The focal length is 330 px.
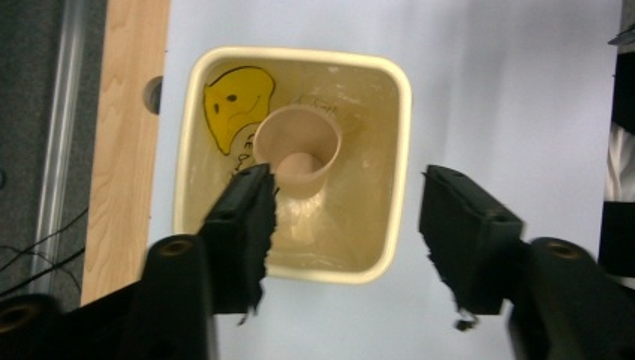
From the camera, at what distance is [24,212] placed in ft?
3.66

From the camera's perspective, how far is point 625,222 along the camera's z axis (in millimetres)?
339

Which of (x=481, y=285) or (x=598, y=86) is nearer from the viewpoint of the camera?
(x=481, y=285)

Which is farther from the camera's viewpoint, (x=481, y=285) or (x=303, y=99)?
(x=303, y=99)

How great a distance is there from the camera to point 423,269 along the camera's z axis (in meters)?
0.36

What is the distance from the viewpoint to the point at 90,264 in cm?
42.5

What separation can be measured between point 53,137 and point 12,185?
0.735ft

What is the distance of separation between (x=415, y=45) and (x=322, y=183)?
18.6 cm

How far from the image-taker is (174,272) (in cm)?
6.3

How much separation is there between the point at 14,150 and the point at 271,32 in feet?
4.10

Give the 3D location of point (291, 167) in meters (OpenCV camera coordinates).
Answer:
(-0.030, -0.015, 0.366)

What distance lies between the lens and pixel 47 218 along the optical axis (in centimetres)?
110.8

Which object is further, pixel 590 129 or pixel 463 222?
pixel 590 129

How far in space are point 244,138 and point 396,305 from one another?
0.24 meters

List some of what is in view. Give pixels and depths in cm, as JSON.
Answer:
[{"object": "cup", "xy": [298, 150], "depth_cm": 36.3}, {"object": "bin", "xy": [400, 150], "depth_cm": 21.9}]

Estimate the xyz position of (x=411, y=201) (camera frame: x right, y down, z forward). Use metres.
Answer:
(0.104, 0.024, 0.362)

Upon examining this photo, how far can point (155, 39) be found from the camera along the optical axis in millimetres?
415

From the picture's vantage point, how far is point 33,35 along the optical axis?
43.79 inches
